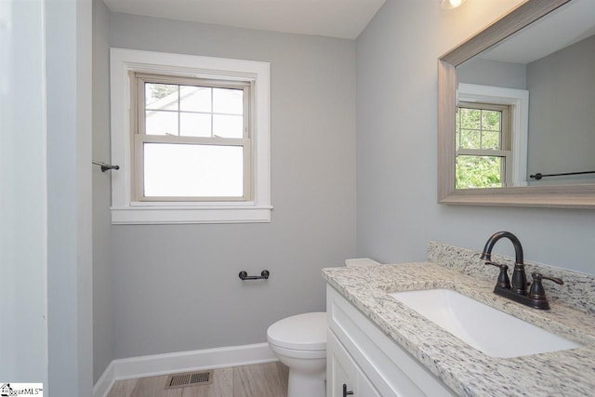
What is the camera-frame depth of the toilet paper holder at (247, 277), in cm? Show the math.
Edges: (238, 276), (269, 274)
Real size parallel to the image plane ≈ 23.1 cm
Apparent size = sqrt((269 - 238)^2 + (276 - 274)^2) = 31 px
Focal length ≈ 270 px
Distance = focal length * real size / apparent size = 270 * 23.1 / 31 = 201.2 cm
